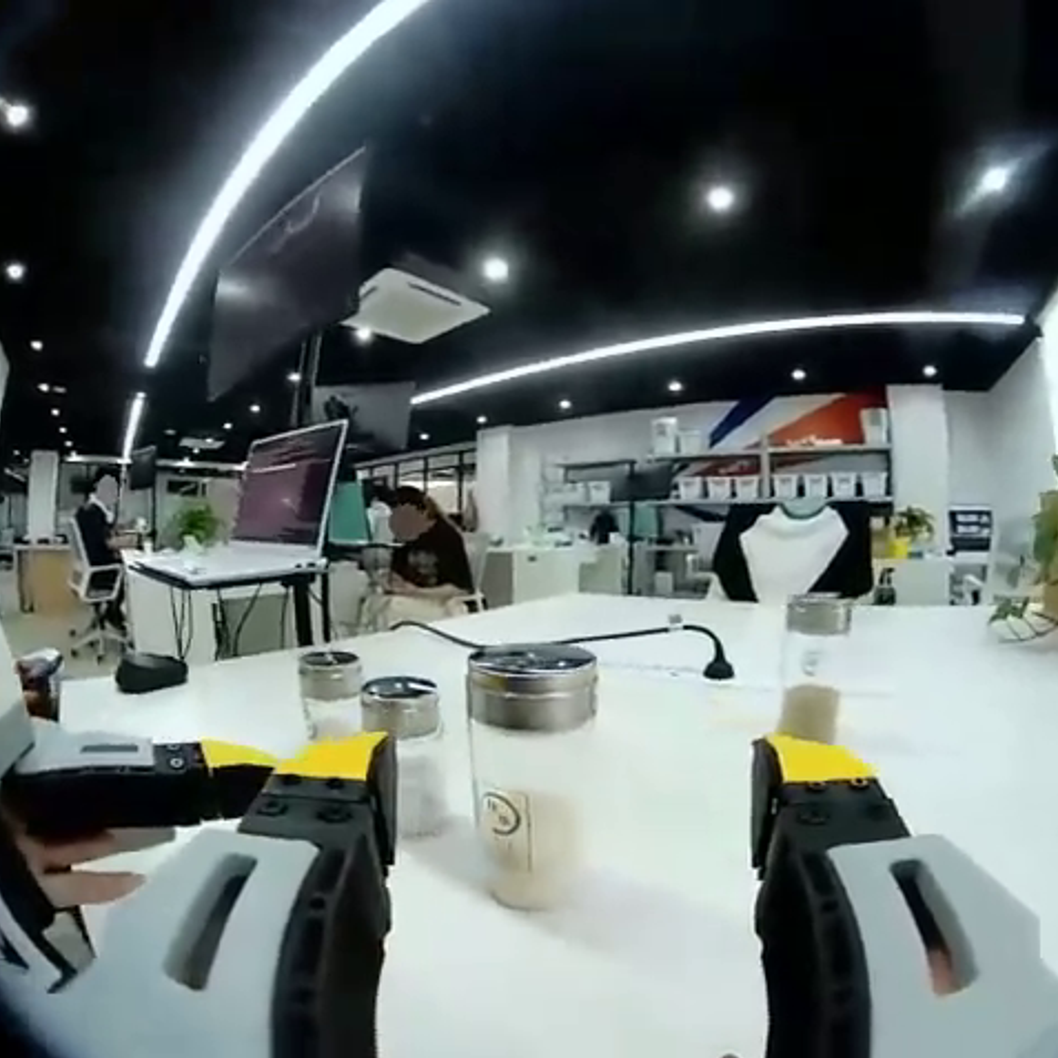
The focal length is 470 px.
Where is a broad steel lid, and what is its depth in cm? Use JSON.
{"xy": [526, 686], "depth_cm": 16.6}
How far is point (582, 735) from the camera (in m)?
0.174
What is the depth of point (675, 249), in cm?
287.7
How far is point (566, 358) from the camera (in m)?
4.345
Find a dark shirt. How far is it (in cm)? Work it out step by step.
Position in the image: (433, 560)
Edges: (392, 550), (467, 557)
Size in the image = sqrt((467 - 392)**2 + (557 - 550)**2) = 75 px
Physical size ~ 39.7 cm
Distance from the camera = focal length * physical size / size in the image = 470 * 39.7 / 75 = 248.8 cm
